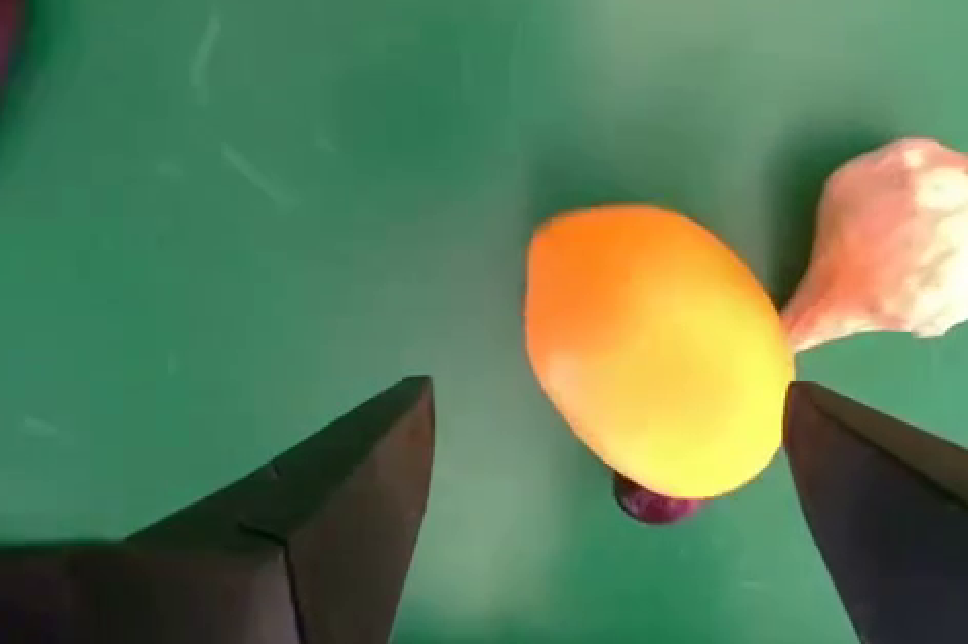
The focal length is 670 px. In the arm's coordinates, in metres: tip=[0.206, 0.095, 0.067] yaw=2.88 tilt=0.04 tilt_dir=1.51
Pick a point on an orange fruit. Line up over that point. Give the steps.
Orange fruit: pixel (657, 341)
Where the gripper would land: (609, 370)
Offset right in the image ≈ 0.009 m
Offset up in the image ≈ 0.005 m
Image right, in the arm's axes = (cos(yaw), sin(yaw)) = (cos(2.88), sin(2.88)) = (-0.966, 0.259)
Image up, in the arm's axes = (-sin(yaw), cos(yaw)) = (-0.259, -0.966)
Move = offset right × image right + offset up × image up = 0.009 × (-0.966, 0.259) + 0.005 × (-0.259, -0.966) = (-0.010, -0.002) m
Goal = tip + move = (0.206, 0.095) + (-0.010, -0.002) = (0.196, 0.093) m
Distance to move = √((-0.010)² + (-0.002)²) = 0.010 m
Lined up before moving (within 0.02 m)? 0.010 < 0.02, so yes
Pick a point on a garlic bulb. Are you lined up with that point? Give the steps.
Garlic bulb: pixel (925, 236)
Where the gripper would land: (609, 370)
Offset right in the image ≈ 0.067 m
Offset up in the image ≈ 0.018 m
Image right, in the arm's axes = (cos(yaw), sin(yaw)) = (cos(2.88), sin(2.88)) = (-0.966, 0.259)
Image up, in the arm's axes = (-sin(yaw), cos(yaw)) = (-0.259, -0.966)
Move = offset right × image right + offset up × image up = 0.067 × (-0.966, 0.259) + 0.018 × (-0.259, -0.966) = (-0.069, 0.000) m
Goal = tip + move = (0.206, 0.095) + (-0.069, 0.000) = (0.137, 0.095) m
Distance to move = √((-0.069)² + 0.000²) = 0.069 m
Lined up (within 0.02 m)? 0.069 ≥ 0.02, so no
